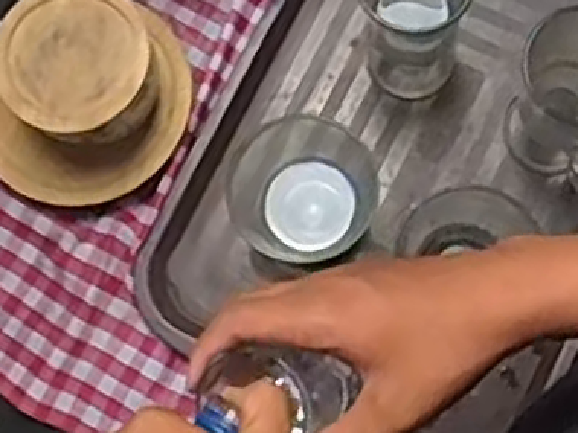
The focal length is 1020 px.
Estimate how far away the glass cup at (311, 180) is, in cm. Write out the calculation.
Edges: (225, 189), (379, 189)
Real size ≈ 10.4 cm
Apparent size = 379 - 225 = 154 px
Depth = focal length · real size / apparent size = 1020 · 10.4 / 154 = 68.9 cm
